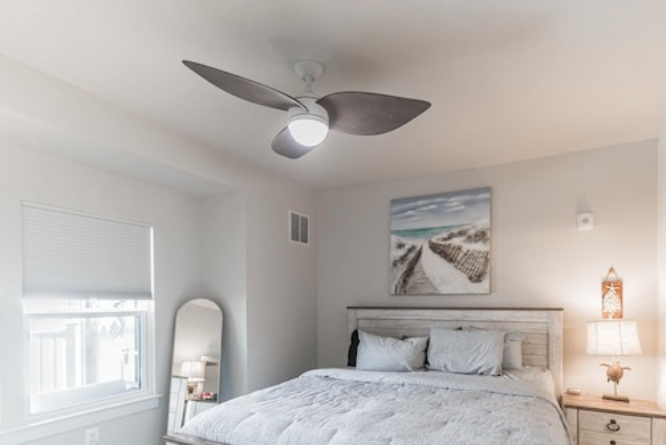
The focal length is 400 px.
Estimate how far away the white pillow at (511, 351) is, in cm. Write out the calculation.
Endpoints: (513, 332), (512, 370)
Actual size ≈ 30.4 cm
Size in the image = sqrt((513 - 512)^2 + (370 - 332)^2) = 38 px
Distance = focal length * actual size / size in the image = 400 * 30.4 / 38 = 320.0 cm
